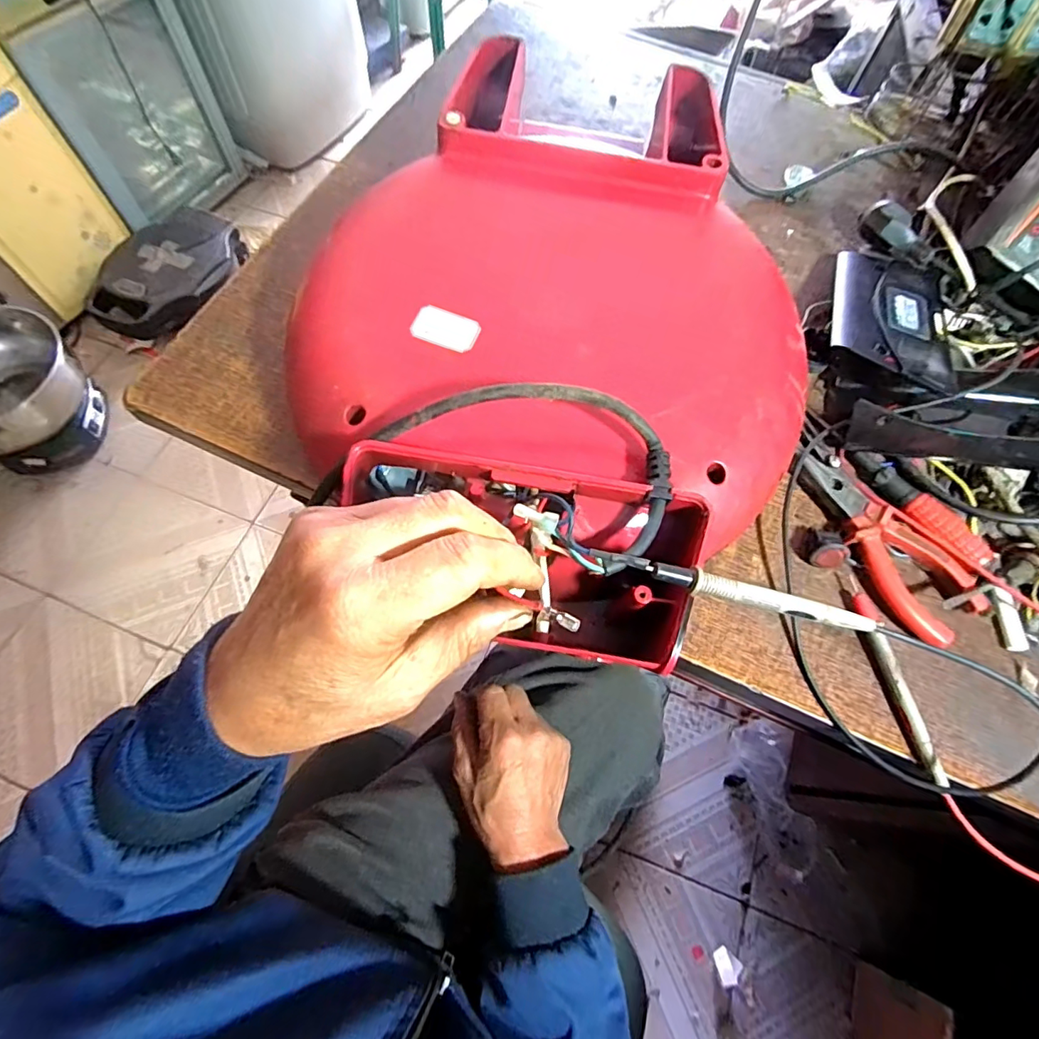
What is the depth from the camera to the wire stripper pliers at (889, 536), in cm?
33.6
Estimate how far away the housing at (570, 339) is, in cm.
32.6
